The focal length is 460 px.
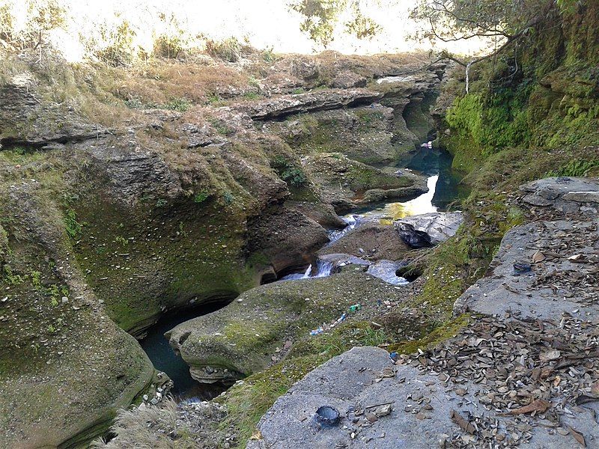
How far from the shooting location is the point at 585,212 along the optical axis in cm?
674

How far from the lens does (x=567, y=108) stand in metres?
11.1

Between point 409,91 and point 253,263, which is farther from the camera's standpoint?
point 409,91

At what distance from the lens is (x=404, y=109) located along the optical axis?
31797mm

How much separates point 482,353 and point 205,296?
900 cm

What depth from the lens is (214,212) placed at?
42.2 feet

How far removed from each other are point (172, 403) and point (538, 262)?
4769 mm

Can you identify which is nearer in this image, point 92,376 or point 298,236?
point 92,376

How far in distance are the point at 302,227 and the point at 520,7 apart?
8.34 m

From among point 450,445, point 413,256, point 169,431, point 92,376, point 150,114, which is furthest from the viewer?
point 150,114

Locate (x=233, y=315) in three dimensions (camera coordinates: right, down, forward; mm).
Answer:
(-1464, 2032, 10320)

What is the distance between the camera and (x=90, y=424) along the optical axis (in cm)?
804

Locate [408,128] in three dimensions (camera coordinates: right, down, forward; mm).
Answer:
(7432, -6564, 31516)

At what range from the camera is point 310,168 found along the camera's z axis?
21.2m

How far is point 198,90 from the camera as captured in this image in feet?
75.2

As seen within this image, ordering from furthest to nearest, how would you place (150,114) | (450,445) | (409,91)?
1. (409,91)
2. (150,114)
3. (450,445)

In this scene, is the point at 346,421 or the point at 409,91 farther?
the point at 409,91

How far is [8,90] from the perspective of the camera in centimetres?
1248

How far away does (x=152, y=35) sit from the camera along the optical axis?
2439cm

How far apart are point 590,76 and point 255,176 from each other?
890 cm

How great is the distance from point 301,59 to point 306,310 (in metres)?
23.5

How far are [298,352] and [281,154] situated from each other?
33.9 feet

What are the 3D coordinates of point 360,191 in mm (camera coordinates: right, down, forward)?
(2650, -1414, 20062)
